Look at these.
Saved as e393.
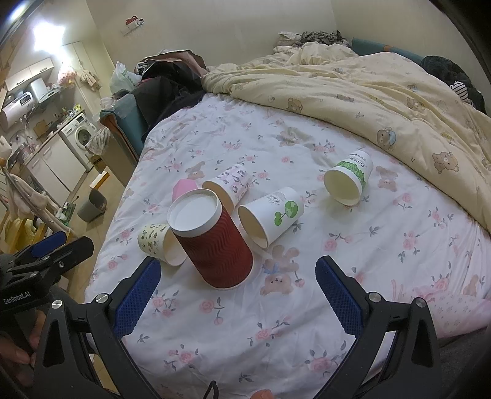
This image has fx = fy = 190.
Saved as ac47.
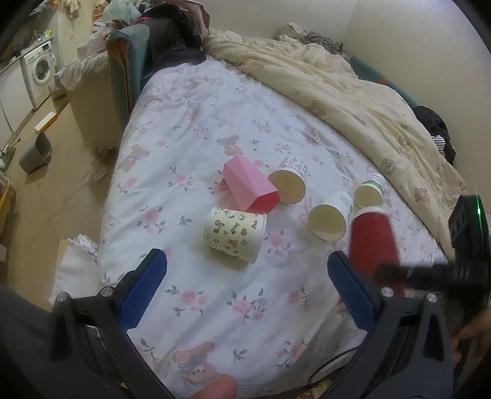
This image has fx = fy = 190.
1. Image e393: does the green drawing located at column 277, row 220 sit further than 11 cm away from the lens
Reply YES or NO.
YES.
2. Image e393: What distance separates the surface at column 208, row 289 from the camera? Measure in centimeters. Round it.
26 cm.
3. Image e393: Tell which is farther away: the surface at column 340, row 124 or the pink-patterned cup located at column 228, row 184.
The surface at column 340, row 124.
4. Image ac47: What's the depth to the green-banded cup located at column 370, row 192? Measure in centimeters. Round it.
35 cm.
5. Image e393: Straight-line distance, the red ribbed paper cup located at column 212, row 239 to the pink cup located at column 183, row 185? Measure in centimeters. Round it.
19 cm.
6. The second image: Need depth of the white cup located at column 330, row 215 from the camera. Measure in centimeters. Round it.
29 cm.
